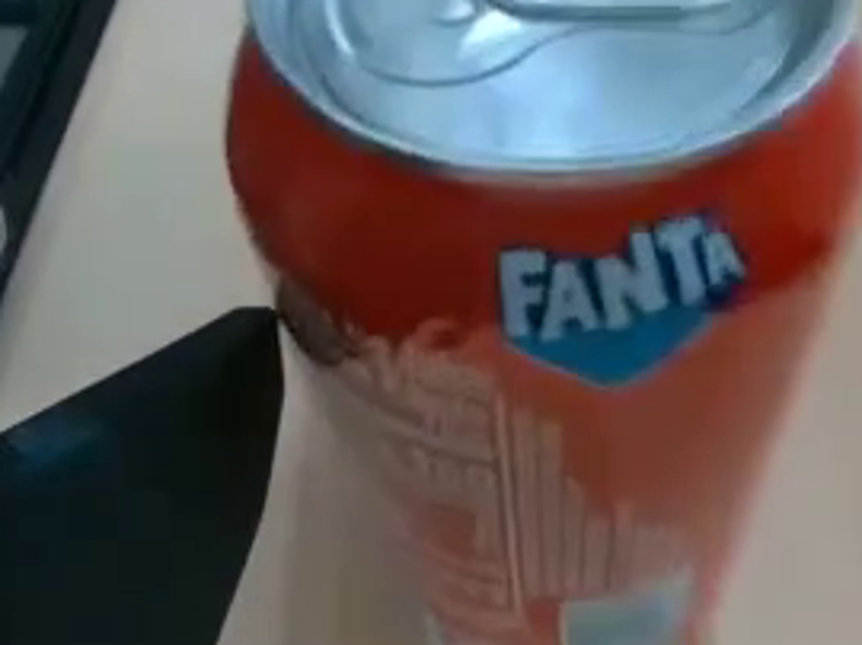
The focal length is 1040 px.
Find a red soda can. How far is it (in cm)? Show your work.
Location: (553, 97)
Edge pixels: (239, 196), (830, 280)
Size in pixels = √((830 - 239)² + (280 - 196)²) = 597 px
True size ≈ 5.2 cm
Distance = focal length × true size / size in pixels = 1040 × 5.2 / 597 = 9.1 cm
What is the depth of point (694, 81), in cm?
8.5
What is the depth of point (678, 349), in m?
0.088
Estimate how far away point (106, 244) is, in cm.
22.4
